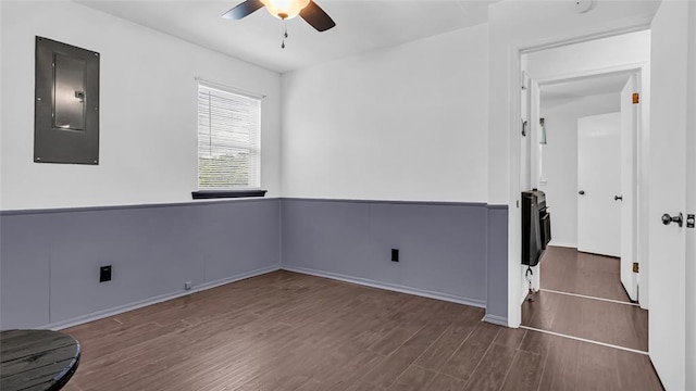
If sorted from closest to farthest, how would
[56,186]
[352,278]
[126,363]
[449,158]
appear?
[126,363]
[56,186]
[449,158]
[352,278]

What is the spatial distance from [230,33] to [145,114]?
1.08 metres

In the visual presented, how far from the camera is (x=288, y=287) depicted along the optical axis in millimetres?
3869

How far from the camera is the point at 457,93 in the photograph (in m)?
3.38

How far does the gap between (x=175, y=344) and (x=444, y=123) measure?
286 cm

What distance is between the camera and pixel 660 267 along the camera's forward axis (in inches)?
77.9

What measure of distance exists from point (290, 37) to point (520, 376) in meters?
3.34

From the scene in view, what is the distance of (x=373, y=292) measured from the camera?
12.1 ft

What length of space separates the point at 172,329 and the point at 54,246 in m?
1.09

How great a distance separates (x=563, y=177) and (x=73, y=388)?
267 inches

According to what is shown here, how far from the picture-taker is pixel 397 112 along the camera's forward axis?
3.75 metres

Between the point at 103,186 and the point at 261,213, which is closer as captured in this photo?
the point at 103,186

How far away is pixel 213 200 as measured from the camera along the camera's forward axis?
12.9 feet

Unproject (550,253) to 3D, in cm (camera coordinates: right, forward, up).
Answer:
(316, 568, -91)

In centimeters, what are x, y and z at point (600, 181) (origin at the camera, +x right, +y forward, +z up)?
(380, 549, 20)

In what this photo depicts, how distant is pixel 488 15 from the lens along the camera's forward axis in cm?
292

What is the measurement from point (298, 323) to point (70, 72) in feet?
8.65

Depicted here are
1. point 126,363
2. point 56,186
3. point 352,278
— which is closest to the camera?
point 126,363

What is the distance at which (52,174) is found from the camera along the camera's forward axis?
9.04 feet

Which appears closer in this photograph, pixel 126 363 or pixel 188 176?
pixel 126 363

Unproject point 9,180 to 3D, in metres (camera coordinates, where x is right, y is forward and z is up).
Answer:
(-2.36, 2.55, 0.10)

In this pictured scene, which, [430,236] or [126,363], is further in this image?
[430,236]

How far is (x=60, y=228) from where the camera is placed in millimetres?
2793
